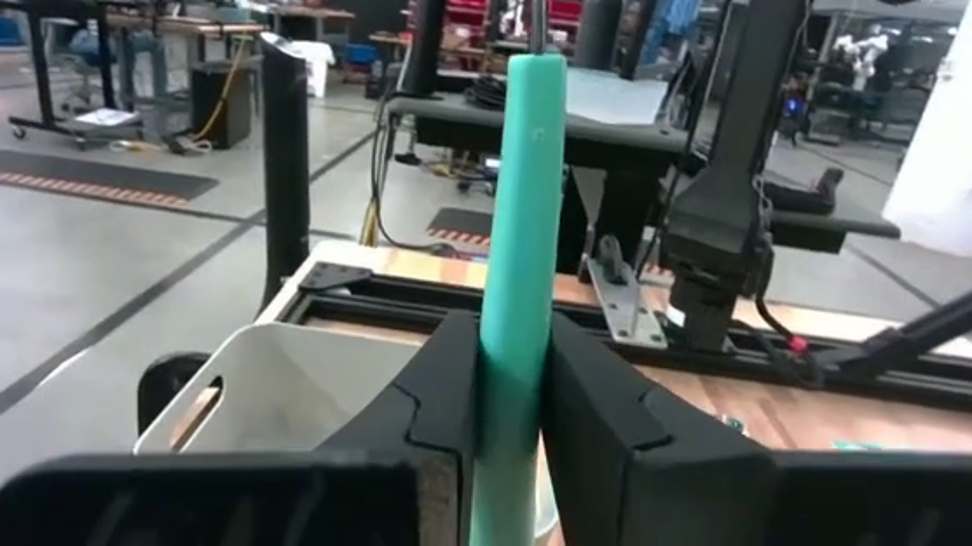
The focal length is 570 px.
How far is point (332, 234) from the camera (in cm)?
287.4
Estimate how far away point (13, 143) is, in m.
3.486
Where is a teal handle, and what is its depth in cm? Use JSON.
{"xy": [527, 197], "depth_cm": 8.7}
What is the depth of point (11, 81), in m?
4.616
